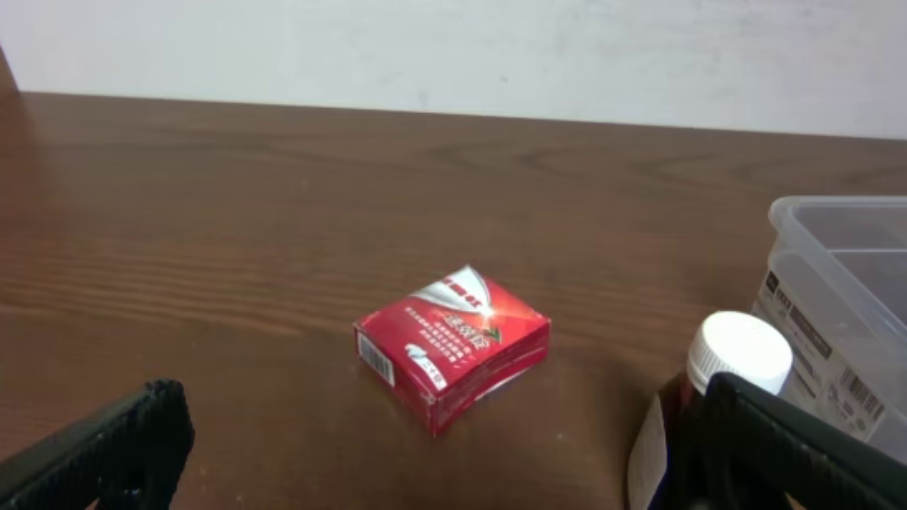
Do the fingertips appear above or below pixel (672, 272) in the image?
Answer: Below
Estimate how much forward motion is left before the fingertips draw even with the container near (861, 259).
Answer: 0.190 metres
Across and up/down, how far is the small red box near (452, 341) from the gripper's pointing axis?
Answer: Right 0.011 metres / down 0.111 metres
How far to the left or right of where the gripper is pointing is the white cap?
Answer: Right 0.106 metres
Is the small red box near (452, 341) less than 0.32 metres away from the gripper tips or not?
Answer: Yep
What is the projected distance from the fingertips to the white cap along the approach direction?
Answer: 0.074 metres
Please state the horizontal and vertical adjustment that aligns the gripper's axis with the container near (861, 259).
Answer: Right 0.244 metres / down 0.084 metres
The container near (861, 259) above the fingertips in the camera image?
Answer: Yep
